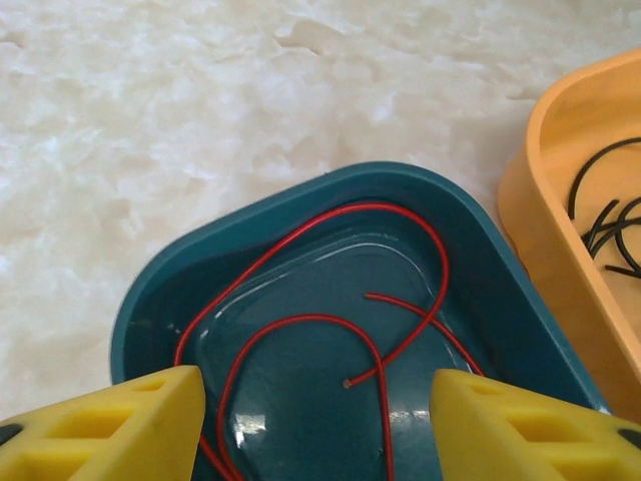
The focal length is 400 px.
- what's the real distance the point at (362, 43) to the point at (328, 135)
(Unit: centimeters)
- 7.6 centimetres
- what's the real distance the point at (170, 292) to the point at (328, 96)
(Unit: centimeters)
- 16.2 centimetres
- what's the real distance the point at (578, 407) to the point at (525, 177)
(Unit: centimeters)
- 13.1 centimetres
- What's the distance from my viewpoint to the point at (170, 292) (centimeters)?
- 18.0 centimetres
